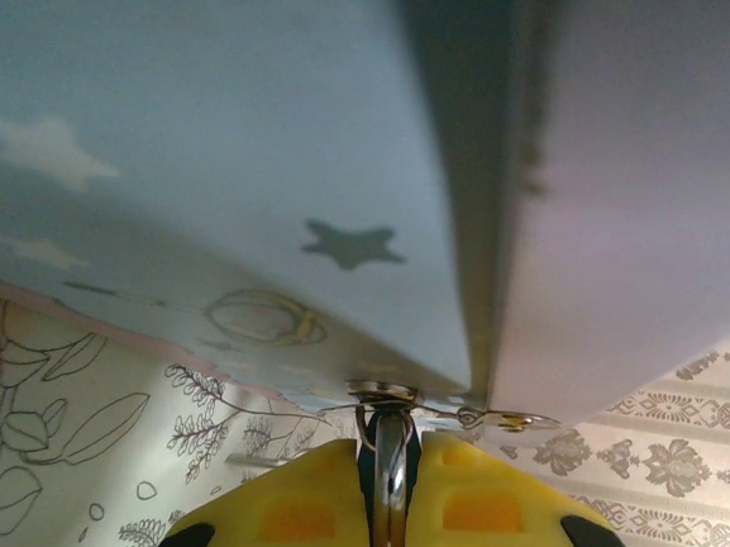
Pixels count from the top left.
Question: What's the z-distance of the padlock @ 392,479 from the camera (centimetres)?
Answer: 7.5 cm.

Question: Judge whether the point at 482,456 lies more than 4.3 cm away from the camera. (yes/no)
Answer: Yes.

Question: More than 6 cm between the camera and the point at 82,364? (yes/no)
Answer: Yes.

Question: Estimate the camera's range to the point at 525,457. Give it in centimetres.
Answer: 62.3 cm.

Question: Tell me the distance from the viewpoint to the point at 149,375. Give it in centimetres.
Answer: 9.9 cm.

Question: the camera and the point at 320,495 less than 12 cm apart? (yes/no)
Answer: Yes.

